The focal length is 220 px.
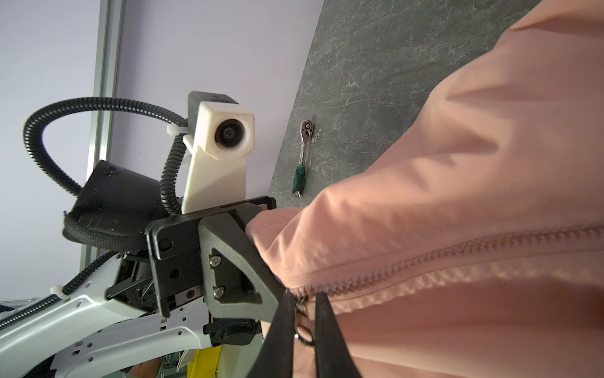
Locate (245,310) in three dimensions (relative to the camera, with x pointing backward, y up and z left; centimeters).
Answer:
(-13.3, -6.8, 3.4)

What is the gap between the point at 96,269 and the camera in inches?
9.91

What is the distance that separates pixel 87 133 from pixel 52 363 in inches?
15.06

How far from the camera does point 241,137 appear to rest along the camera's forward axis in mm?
151

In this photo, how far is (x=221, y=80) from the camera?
51.5 cm

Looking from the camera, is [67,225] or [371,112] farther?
[371,112]

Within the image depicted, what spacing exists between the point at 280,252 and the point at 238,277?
0.186ft

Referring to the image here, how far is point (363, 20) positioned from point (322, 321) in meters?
0.437

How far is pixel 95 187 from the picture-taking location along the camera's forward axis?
0.170 metres

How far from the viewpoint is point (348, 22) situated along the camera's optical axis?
40.2 cm

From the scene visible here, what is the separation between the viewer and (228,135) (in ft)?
0.474

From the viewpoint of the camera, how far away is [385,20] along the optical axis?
32.1cm

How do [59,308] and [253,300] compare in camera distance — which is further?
[59,308]

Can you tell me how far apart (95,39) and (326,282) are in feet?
1.942

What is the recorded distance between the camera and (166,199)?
0.550 ft

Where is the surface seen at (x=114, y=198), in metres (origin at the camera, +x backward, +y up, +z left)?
(-0.176, -0.007, 0.151)

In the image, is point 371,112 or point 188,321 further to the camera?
point 188,321
